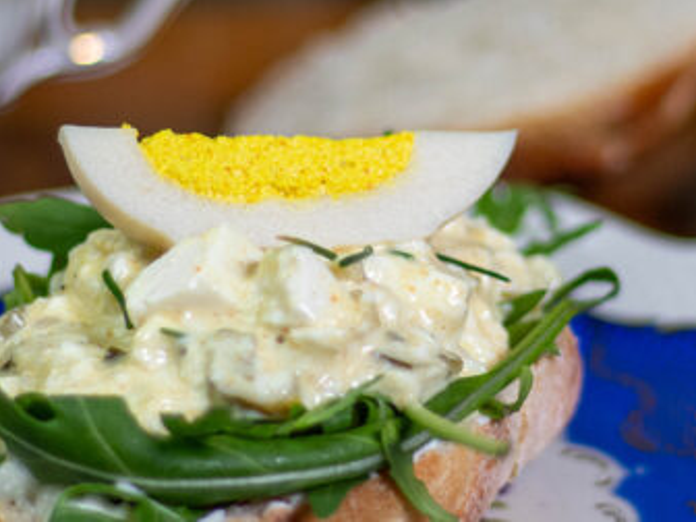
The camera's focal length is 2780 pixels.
what length is the egg slice located at (282, 183)
A rough figure will do.
Answer: about 6cm
Which one's further back, the crusty bread slice located at (543, 40) or the egg slice located at (282, 183)?
Answer: the crusty bread slice
